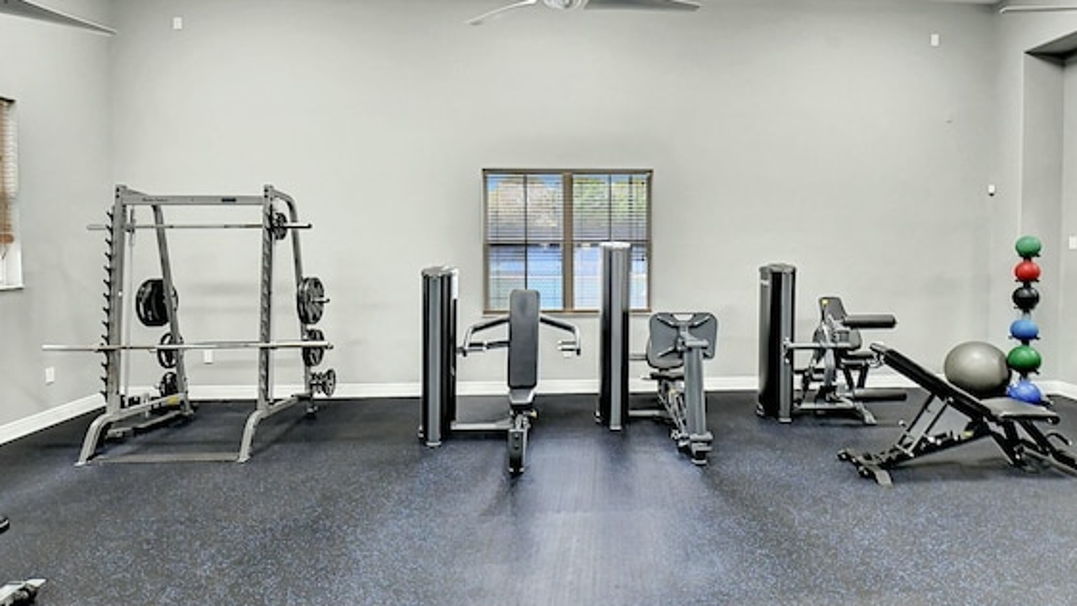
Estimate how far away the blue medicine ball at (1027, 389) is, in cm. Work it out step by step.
Endpoints: (1007, 389), (1043, 395)
Real size ≈ 27.5 cm
Size in pixels = √((1043 - 1007)² + (395 - 389)²) = 36 px
Focal length ≈ 610 px
Distance from the camera = focal length × real size / size in pixels = 610 × 27.5 / 36 = 466.0 cm
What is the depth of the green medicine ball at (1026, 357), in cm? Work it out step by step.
Endpoints: (1006, 358), (1041, 358)
Real size ≈ 27.4 cm
Size in pixels = 1041 - 1006 = 35 px
Distance from the camera = focal length × real size / size in pixels = 610 × 27.4 / 35 = 477.5 cm
